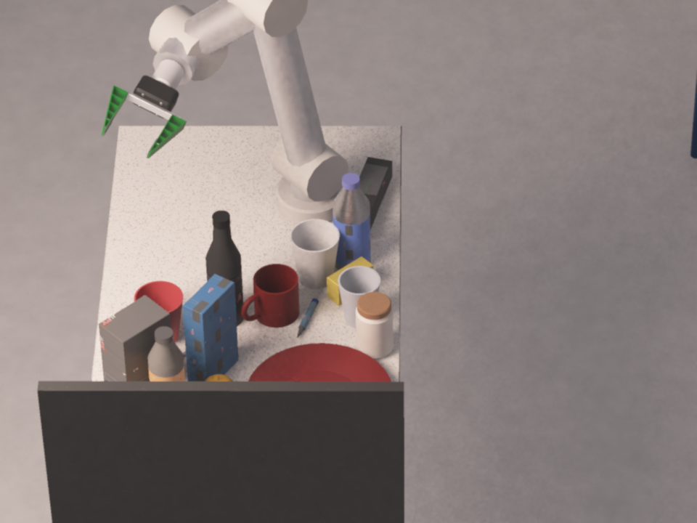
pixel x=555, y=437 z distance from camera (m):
6.34
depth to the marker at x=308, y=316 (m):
5.42
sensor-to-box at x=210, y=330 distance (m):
5.23
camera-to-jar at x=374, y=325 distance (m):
5.29
